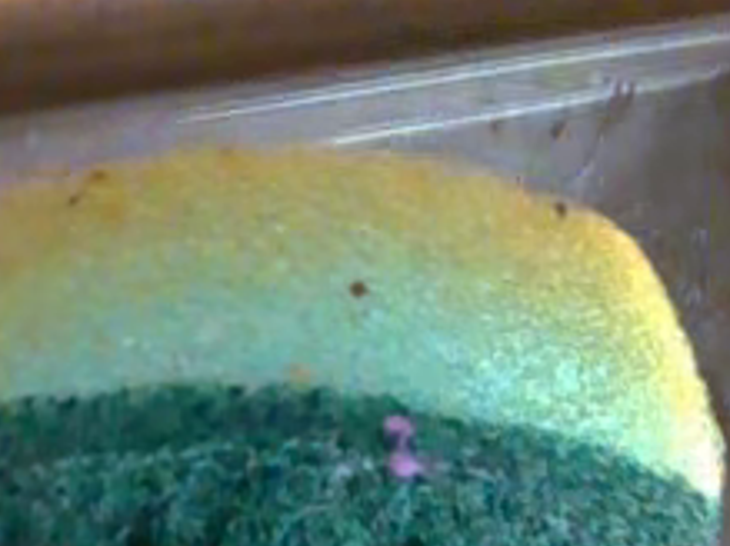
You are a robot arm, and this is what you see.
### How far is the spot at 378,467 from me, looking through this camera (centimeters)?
About 6.7 cm.

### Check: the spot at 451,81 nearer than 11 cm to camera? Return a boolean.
False

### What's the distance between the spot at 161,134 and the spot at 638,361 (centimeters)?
About 13.4 cm.

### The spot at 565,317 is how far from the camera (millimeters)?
About 74 mm.

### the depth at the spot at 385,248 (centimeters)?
About 7.2 cm.

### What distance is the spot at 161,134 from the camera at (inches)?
About 7.7 in.

